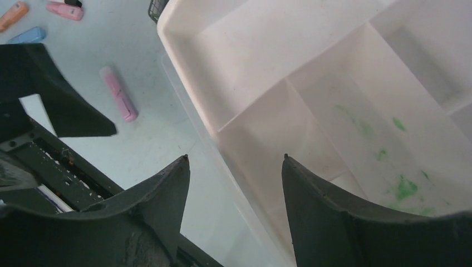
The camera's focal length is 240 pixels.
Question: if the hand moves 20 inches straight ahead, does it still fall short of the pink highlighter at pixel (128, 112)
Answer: Nope.

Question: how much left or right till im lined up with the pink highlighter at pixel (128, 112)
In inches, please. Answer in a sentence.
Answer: The horizontal offset in the image from the tool tip to the pink highlighter at pixel (128, 112) is 7.4 inches to the left.

